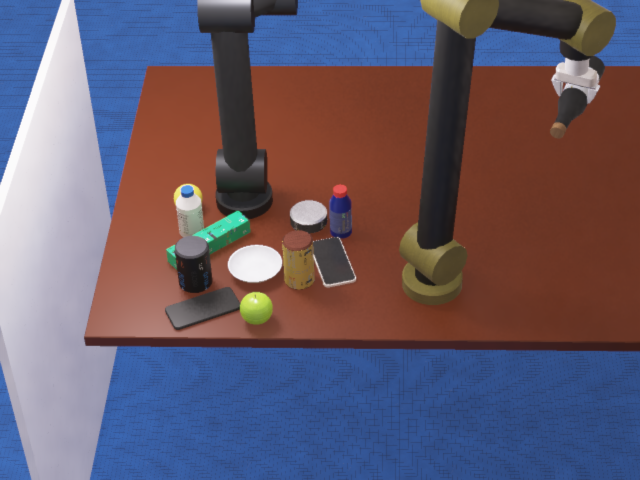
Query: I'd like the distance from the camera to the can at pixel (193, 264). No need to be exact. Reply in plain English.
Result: I'd estimate 3.0 meters.
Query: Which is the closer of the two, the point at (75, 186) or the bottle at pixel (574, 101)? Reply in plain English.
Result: It looks like the bottle at pixel (574, 101) is nearer.
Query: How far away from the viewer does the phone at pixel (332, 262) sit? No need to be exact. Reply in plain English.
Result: 3.1 meters, roughly.
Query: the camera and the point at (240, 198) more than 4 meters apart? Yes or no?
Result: no
